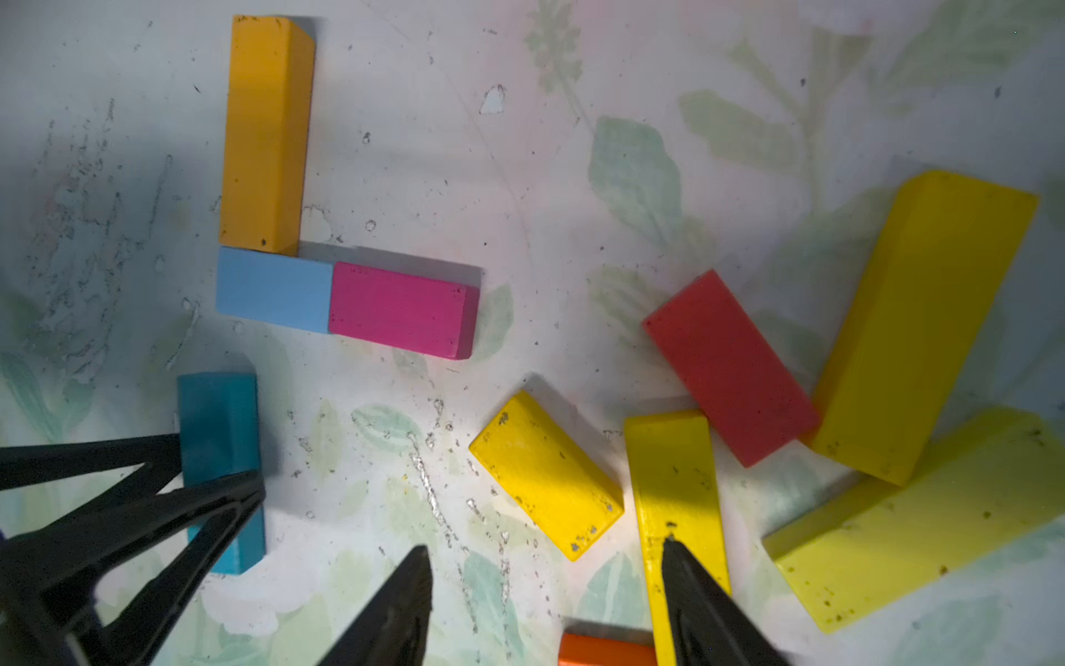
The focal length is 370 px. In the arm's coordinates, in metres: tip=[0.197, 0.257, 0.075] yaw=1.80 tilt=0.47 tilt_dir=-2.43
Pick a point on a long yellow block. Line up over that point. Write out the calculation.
Long yellow block: pixel (670, 478)
Where the gripper would land: (566, 475)
Error right in the picture ≈ 0.038 m
Error up in the picture ≈ 0.001 m
Picture right, in the arm's axes = (cos(yaw), sin(yaw)) = (cos(1.80), sin(1.80)) = (-0.227, 0.974)
Picture up, in the arm's axes = (-sin(yaw), cos(yaw)) = (-0.974, -0.227)
Move = error right · picture right + error up · picture up = 0.038 · (-0.227, 0.974) + 0.001 · (-0.974, -0.227) = (-0.010, 0.037) m
New position = tip + move = (0.197, 0.257) + (-0.010, 0.037) = (0.187, 0.294) m
Length of the move = √((-0.010)² + 0.037²) = 0.038 m
Lined up before the move (within 0.02 m)? 0.038 ≥ 0.02, so no
